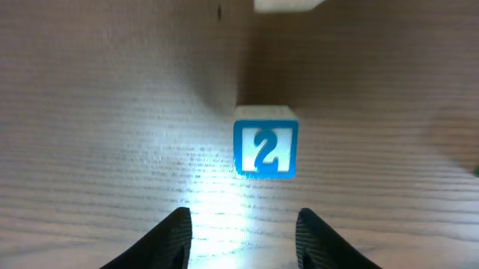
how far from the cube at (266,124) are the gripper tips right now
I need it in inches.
1.7 inches, roughly.
